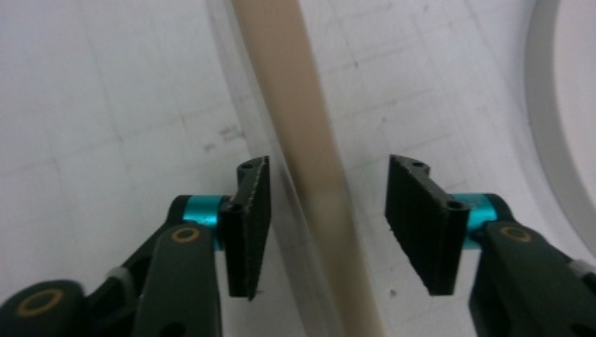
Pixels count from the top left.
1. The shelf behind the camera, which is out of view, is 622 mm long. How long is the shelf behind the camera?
The shelf behind the camera is 622 mm long.
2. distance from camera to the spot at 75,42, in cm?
approx. 11.5 cm
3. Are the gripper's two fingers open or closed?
The gripper's two fingers are open, with a gap between them.
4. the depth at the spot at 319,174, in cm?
approx. 11.2 cm
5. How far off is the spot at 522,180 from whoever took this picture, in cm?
approx. 11.9 cm
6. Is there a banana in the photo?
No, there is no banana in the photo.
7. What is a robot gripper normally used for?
A robot gripper is normally used for grasping and holding objects.
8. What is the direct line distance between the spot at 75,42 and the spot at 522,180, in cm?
approx. 18.0 cm
